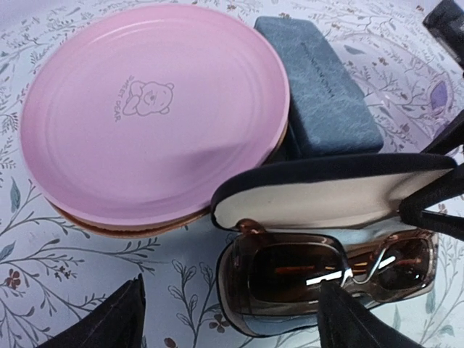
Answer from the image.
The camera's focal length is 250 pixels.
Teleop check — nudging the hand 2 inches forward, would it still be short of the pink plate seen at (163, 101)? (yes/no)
Yes.
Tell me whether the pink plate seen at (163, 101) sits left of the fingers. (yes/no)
Yes.
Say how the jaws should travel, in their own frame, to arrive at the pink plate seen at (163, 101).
1.9 inches left, 2.3 inches up, 4.5 inches forward.
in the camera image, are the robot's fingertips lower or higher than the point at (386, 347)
Higher.
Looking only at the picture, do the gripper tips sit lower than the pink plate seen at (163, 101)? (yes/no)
Yes.
